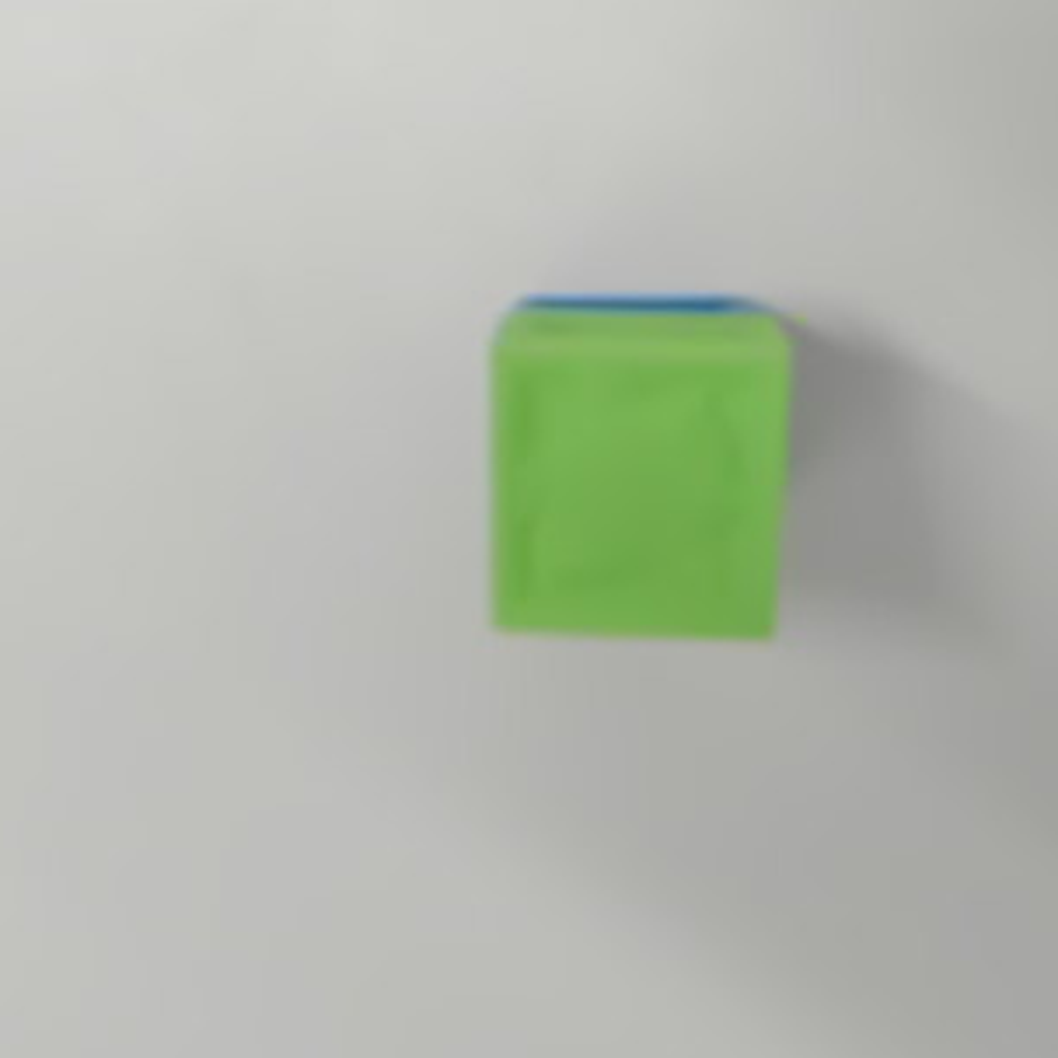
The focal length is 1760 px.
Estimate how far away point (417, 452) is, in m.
0.422
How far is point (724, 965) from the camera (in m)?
0.460
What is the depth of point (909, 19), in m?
0.395
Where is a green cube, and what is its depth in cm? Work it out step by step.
Pixel: (633, 406)
Edge pixels: (497, 469), (783, 469)
Span in pixels = 783 - 497 = 286 px
True span ≈ 5.2 cm
Depth = focal length × true span / span in pixels = 1760 × 5.2 / 286 = 32.0 cm
